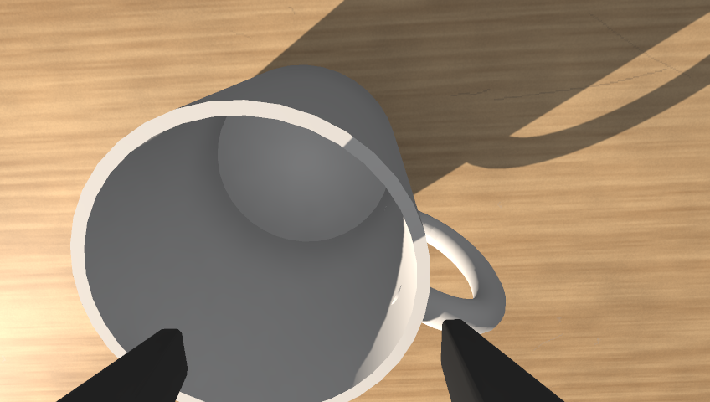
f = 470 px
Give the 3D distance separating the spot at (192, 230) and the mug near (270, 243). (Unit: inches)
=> Roughly 1.8 inches.
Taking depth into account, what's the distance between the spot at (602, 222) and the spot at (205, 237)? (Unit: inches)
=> Roughly 6.8 inches.
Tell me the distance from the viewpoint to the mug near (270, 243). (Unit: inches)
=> Roughly 8.0 inches.
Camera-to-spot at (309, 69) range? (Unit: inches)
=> Roughly 6.7 inches.
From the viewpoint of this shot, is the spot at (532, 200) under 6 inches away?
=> No.
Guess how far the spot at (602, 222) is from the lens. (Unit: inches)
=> Roughly 8.3 inches.
